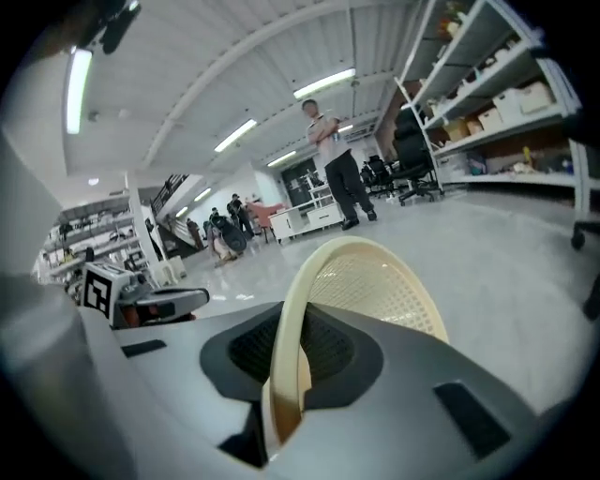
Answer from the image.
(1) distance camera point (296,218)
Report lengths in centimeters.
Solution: 203.9 cm
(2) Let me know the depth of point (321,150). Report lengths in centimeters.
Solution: 143.5 cm
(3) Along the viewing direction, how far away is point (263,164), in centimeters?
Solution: 544.1 cm
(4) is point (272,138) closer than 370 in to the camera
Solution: yes
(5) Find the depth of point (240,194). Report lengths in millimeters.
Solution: 5319 mm
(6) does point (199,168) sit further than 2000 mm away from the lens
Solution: yes
